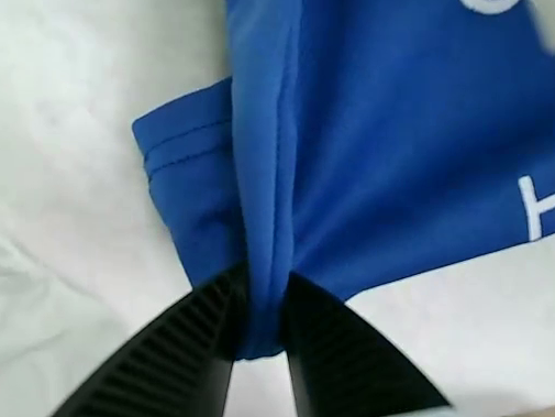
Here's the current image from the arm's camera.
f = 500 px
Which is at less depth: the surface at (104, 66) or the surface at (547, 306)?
In the comparison between the surface at (104, 66) and the surface at (547, 306), the closer to the camera is the surface at (104, 66).
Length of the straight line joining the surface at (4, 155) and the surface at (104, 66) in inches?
The straight-line distance between the surface at (4, 155) and the surface at (104, 66) is 1.8in.
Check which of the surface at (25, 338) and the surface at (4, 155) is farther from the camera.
Between the surface at (25, 338) and the surface at (4, 155), the more distant from the lens is the surface at (25, 338).
